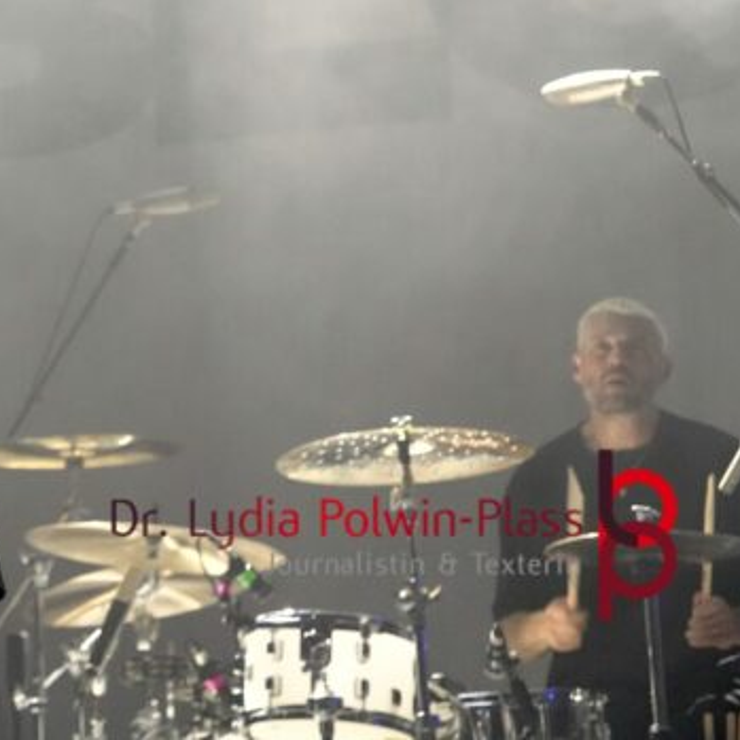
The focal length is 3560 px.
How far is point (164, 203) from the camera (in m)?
7.17
